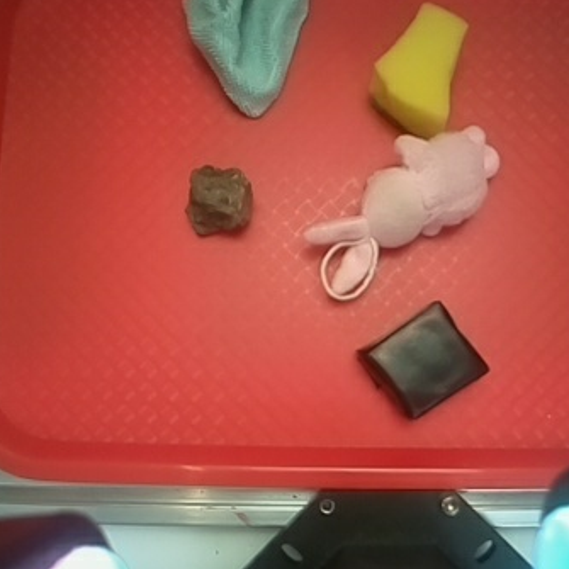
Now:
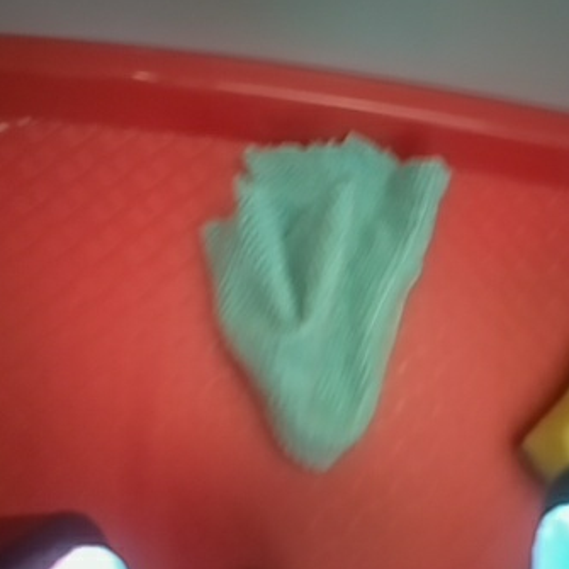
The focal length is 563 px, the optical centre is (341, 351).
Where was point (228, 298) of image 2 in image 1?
[193, 17]
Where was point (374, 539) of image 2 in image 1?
[289, 156]
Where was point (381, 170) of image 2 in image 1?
out of view
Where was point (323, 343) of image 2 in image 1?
[240, 29]
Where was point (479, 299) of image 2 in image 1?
[345, 26]
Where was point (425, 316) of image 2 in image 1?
[313, 37]
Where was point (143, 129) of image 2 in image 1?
out of view
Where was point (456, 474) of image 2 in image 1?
[336, 120]
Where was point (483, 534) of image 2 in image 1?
[354, 152]
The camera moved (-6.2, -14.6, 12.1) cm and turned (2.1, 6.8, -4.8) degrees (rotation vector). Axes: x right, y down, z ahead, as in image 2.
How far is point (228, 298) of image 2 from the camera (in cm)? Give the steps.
In image 1: (193, 17)
Lens distortion: too large to triangulate
Depth by eye ≈ 14.0 cm
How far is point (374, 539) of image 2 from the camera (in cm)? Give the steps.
In image 1: (289, 156)
Lens distortion: small
Without the rotation = (289, 156) rotated by (-2.1, -6.8, 4.8) degrees = (238, 169)
Shift in y = 169 - 539 = -370 px
Pixels from centre = 169 - 351 = -182 px
Depth = (focal length * move down - pixels from centre * move ahead) / shift = (563 * (-14.6) - (-182) * 12.1) / (-370) = (-8219.8 - (-2202.2)) / (-370) = -6017.6 / (-370) = 16.3 cm
